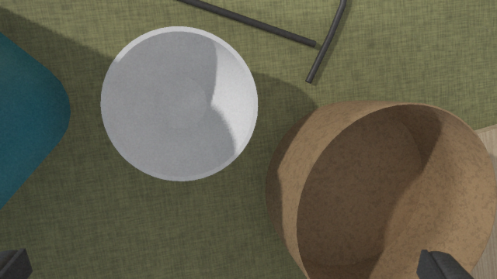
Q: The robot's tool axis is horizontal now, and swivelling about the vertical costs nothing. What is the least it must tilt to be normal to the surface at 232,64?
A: roughly 15 deg
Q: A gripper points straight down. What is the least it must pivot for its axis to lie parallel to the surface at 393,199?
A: roughly 90 deg
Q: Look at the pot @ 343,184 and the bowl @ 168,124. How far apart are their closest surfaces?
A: roughly 0.03m
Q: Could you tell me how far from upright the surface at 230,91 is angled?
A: roughly 34 deg
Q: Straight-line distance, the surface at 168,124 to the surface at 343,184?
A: roughly 0.15m
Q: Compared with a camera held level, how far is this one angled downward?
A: roughly 75 deg
